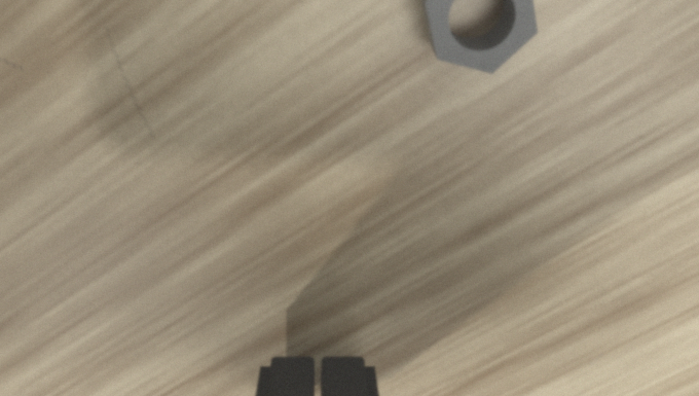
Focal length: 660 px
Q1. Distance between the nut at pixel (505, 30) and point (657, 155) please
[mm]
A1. about 33 mm

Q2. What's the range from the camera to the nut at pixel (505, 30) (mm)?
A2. about 85 mm

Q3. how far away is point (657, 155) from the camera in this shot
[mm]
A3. about 98 mm

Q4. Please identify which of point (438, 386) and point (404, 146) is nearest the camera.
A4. point (404, 146)

